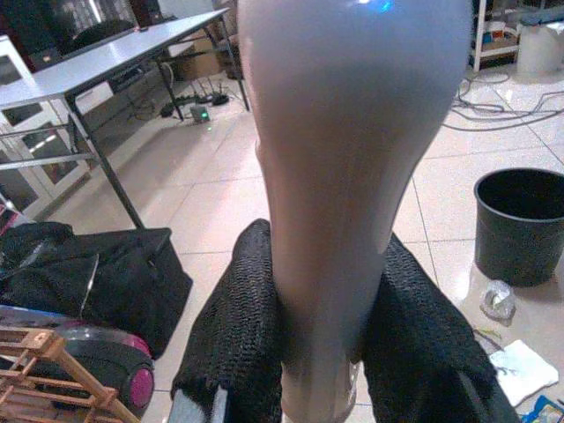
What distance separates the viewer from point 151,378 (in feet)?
3.117

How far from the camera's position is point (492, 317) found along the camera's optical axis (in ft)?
2.973

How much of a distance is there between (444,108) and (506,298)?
3.272 ft

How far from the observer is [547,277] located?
37.49 inches

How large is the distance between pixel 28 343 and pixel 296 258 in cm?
66.5

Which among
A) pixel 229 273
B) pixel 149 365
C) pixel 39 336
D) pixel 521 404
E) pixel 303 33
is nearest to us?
pixel 303 33

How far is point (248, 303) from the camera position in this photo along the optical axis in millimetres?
62

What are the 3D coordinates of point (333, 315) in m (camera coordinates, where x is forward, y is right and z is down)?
(0.063, 0.008, 0.018)

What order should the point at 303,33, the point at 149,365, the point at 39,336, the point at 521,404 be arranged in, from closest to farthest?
the point at 303,33 → the point at 39,336 → the point at 521,404 → the point at 149,365

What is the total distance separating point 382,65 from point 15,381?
73.7 centimetres

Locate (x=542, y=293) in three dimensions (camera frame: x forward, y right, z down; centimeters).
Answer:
(93.6, 66.7, 20.5)

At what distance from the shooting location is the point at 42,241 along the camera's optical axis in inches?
47.76

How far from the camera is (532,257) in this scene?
2.928 ft

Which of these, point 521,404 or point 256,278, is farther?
point 521,404

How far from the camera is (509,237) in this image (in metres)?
0.884

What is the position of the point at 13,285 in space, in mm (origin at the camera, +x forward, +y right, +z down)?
(889, -669, 175)

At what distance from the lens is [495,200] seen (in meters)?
1.015

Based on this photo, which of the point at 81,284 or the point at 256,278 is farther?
the point at 81,284

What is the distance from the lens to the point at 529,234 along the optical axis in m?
0.850

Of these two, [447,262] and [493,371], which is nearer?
[493,371]

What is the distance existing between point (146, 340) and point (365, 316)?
1.081 meters

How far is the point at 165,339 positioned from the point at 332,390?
43.44 inches
